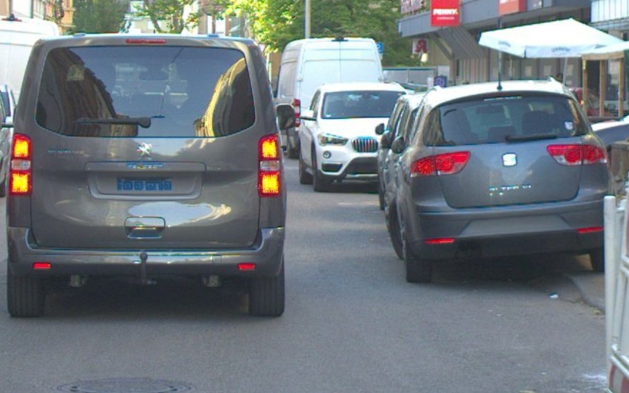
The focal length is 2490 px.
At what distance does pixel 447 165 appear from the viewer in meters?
19.6

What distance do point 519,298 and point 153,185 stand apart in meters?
4.45

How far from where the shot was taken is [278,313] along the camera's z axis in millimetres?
15799

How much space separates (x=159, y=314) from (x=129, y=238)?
1491mm

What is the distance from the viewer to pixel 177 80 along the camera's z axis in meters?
15.8

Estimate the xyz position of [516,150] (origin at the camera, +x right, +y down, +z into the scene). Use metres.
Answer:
(1.58, -0.36, 19.44)

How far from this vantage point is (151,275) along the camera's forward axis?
51.1ft

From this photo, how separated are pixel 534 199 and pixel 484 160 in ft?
1.64

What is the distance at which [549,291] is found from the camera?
19907 mm

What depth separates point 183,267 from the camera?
51.1 feet

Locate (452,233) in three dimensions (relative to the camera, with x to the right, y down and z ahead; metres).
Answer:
(1.07, 0.28, 19.42)

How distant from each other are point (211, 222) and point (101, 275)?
2.55 ft

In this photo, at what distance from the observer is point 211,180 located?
15671 mm

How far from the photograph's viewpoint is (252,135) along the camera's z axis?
15.6 metres

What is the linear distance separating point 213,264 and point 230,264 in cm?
11

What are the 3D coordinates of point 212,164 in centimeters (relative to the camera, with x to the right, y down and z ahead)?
(-65, -20, 1566)

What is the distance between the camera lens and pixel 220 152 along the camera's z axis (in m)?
15.7
